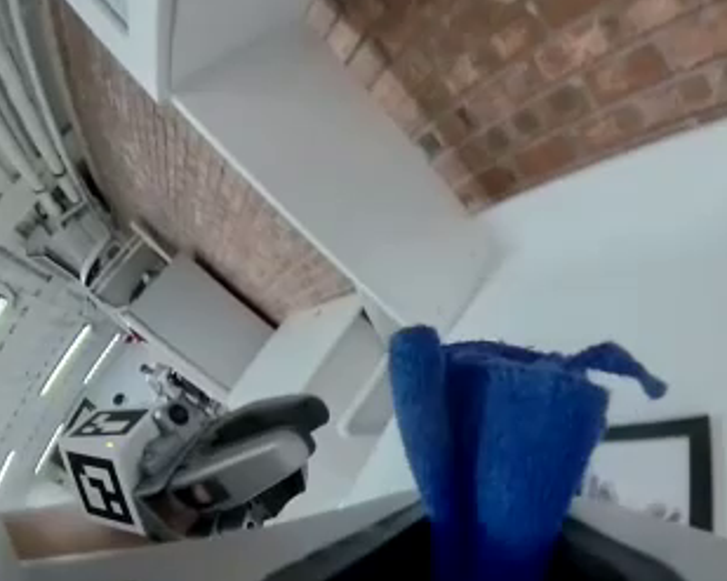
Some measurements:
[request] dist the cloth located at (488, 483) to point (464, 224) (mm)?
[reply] Looks like 570 mm.
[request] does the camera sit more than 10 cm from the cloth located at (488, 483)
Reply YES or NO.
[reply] NO.
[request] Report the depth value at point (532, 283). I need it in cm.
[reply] Its depth is about 45.7 cm.
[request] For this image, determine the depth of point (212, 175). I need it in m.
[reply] Somewhere near 1.311 m.
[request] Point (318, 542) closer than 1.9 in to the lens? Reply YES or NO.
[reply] NO.
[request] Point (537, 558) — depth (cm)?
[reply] 5.9 cm.
